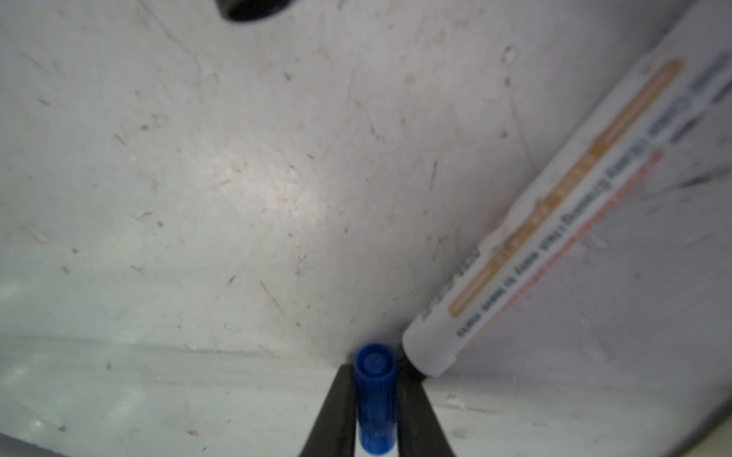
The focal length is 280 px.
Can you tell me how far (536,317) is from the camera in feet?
0.259

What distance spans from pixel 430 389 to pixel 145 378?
0.111m

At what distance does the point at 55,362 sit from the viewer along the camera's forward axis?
0.117 meters

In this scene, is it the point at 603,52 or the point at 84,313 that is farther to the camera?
the point at 84,313

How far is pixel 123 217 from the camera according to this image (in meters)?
0.081

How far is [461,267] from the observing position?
0.243 ft

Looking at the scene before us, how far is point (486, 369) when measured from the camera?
0.091 metres

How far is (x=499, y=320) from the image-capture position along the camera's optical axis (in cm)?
8.1

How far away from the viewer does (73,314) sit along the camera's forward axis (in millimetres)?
102

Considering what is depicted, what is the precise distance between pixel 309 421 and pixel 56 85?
125 mm

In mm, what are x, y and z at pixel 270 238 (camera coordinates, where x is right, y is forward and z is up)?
(-26, 78, -2)

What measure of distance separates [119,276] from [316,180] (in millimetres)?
75

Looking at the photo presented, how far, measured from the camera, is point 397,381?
8.5 cm

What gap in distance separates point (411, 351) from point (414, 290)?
19 millimetres

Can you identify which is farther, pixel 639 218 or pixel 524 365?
pixel 524 365

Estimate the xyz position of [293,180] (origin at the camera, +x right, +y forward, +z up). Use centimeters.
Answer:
(-1.8, 6.9, 1.1)

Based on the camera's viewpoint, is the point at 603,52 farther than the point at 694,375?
No

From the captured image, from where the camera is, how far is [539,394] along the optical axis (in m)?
0.092

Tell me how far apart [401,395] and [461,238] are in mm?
44

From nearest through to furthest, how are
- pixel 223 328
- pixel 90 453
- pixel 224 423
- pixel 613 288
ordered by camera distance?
pixel 613 288 → pixel 223 328 → pixel 224 423 → pixel 90 453

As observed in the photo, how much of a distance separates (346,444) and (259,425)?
69 mm

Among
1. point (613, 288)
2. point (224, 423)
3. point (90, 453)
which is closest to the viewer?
point (613, 288)

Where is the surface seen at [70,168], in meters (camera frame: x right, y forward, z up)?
(-0.079, 0.076, 0.015)
